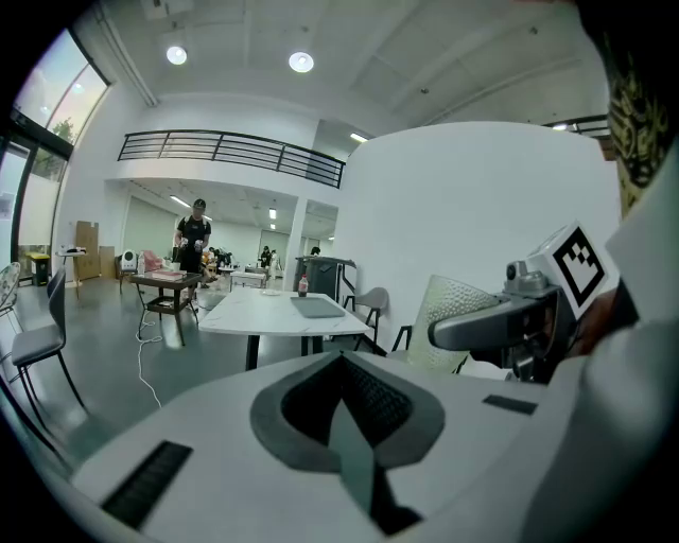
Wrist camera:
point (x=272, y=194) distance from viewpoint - 334 centimeters
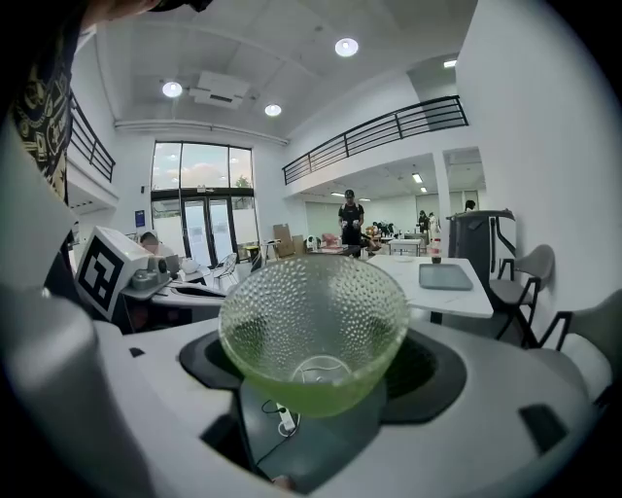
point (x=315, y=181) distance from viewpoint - 462 centimeters
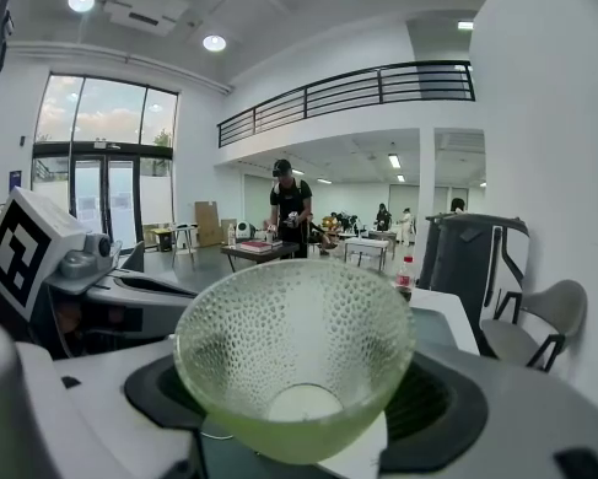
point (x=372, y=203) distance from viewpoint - 600 centimeters
